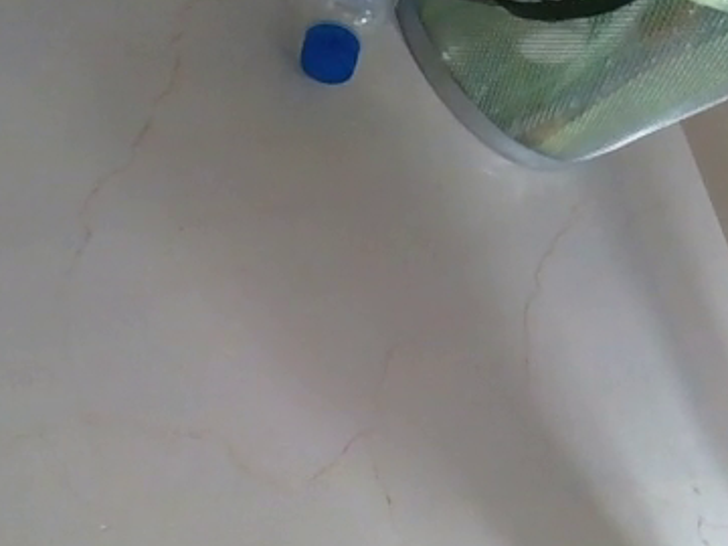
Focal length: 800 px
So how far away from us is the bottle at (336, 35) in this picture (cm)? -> About 42.4 cm
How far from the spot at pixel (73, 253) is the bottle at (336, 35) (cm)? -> About 18.3 cm
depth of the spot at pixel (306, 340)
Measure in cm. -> About 38.8 cm
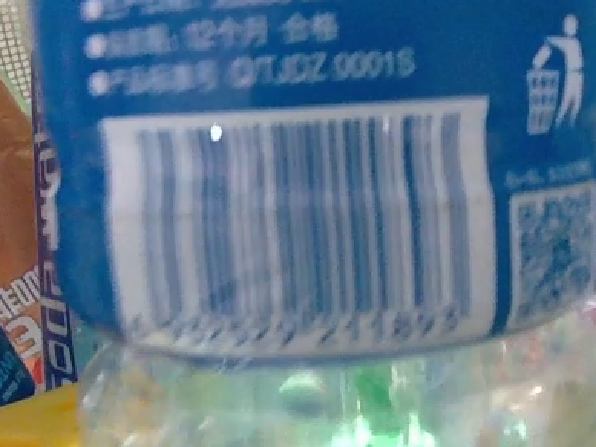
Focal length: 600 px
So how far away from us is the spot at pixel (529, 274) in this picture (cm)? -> About 6.9 cm
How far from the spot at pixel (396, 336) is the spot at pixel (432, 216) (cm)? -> About 1.4 cm
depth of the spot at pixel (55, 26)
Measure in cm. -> About 7.0 cm
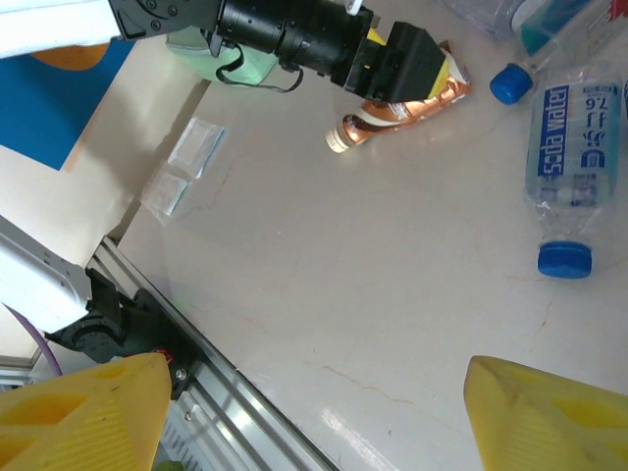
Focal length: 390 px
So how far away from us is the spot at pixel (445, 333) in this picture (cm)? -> About 32.9 cm
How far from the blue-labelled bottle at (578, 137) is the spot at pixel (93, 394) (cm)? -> About 32.0 cm
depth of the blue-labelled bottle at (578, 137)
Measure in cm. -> About 27.0 cm
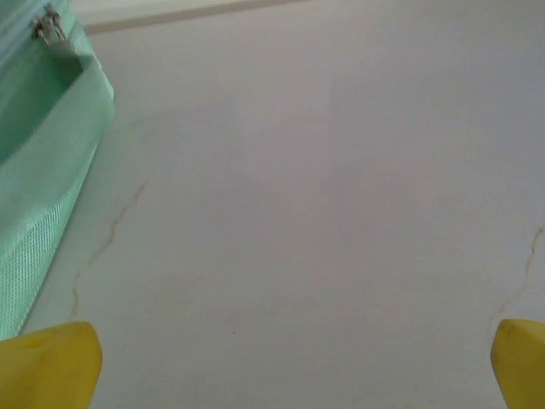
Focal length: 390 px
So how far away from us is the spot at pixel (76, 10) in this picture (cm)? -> About 40.5 cm
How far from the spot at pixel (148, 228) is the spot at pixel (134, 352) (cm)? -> About 6.6 cm
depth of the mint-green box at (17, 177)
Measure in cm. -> About 17.7 cm
